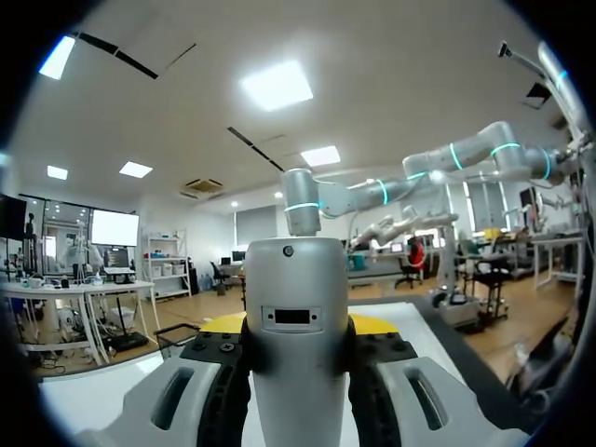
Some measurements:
Along the camera's viewing axis, the spot at 265,120 is 2.2 m out.
In this image, the depth of the spot at 443,226 is roughly 1.7 m.
The spot at 265,120 and the spot at 443,226 are 2.5 m apart.
The distance separating the spot at 192,141 and the spot at 225,126 is roughly 0.6 m.
In camera coordinates, the spot at 225,126 has a depth of 2.2 m.
The distance from the camera to the spot at 423,128 is 2.3 m.
The image puts the spot at 192,141 at a depth of 2.3 m.
